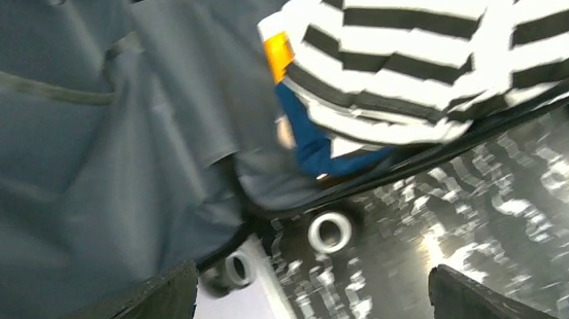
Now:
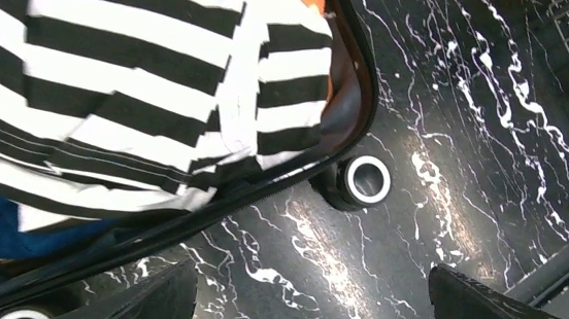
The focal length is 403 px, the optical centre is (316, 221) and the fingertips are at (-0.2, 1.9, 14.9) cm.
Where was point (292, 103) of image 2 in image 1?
[549, 36]
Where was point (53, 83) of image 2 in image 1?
[355, 54]
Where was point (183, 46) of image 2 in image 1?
[447, 6]
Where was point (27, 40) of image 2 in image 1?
[344, 24]
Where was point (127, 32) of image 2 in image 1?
[405, 4]
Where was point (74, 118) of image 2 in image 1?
[369, 74]
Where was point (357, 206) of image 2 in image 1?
out of view
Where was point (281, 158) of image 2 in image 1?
[534, 92]
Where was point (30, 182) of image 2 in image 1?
[340, 124]
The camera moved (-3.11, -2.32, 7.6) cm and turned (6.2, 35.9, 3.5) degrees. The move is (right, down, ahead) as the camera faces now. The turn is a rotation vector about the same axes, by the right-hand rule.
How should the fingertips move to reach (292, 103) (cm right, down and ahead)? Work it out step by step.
Same point in image 1: (549, 36)
Lens distortion: small, but the parallax is too slight for a reliable depth
Depth ≈ 30.6 cm
Right of the camera = (x - centre x) * depth / focal length = (292 - 316) * 30.6 / 403 = -1.8 cm
Down from the camera = (y - centre y) * depth / focal length = (103 - 221) * 30.6 / 403 = -9.0 cm
Offset = (right, down, depth) - fingertips = (-1.8, -9.0, 30.6) - (-0.2, 1.9, 14.9) = (-1.6, -10.9, 15.7) cm
Between the fingers? no
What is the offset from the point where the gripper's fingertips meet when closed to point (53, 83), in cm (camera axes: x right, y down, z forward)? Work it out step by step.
Same point in image 1: (355, 54)
Lens distortion: small, but the parallax is too slight for a reliable depth
Depth ≈ 24.5 cm
Right of the camera ≈ -16.3 cm
Down from the camera ≈ -8.5 cm
Offset = (right, down, depth) - fingertips = (-16.3, -8.5, 24.5) - (-0.2, 1.9, 14.9) = (-16.1, -10.4, 9.6) cm
Between the fingers? no
